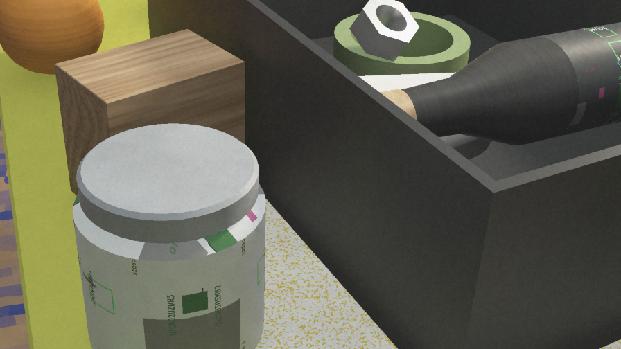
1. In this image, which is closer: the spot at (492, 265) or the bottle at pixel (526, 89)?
The spot at (492, 265)
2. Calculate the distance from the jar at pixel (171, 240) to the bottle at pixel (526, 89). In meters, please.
0.220 meters
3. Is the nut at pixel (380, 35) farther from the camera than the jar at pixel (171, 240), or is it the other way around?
The nut
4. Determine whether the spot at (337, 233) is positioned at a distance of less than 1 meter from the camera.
Yes
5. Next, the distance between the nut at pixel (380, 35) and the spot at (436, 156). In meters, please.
0.231 meters
